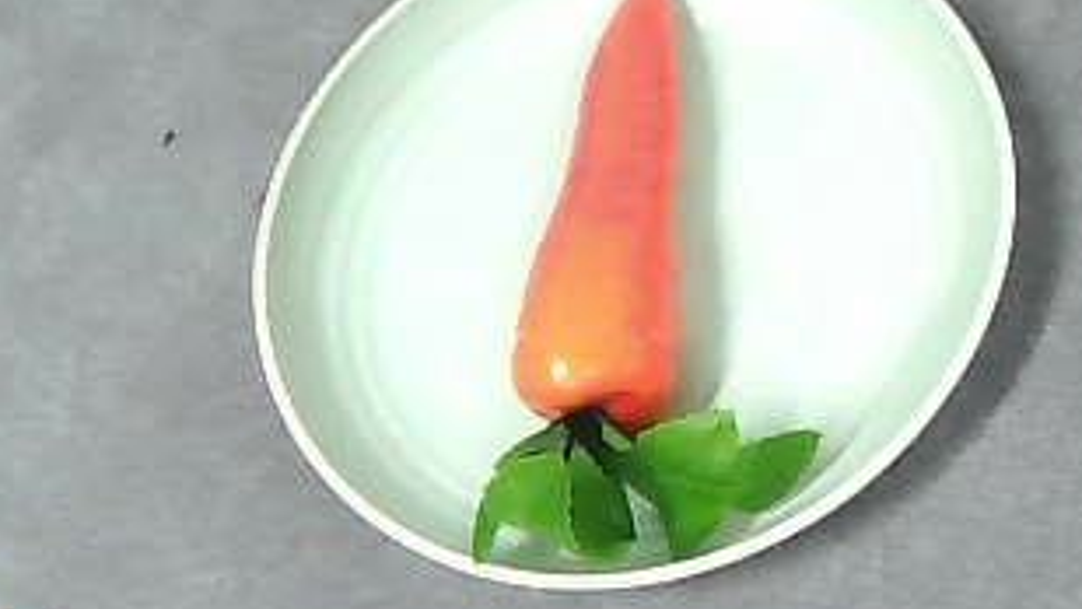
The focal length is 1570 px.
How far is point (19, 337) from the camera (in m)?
0.48
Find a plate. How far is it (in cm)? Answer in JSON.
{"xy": [849, 159], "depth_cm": 41.9}
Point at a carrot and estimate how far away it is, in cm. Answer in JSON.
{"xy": [597, 327], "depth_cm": 38.3}
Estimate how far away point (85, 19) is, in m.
0.52
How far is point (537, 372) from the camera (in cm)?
38.8
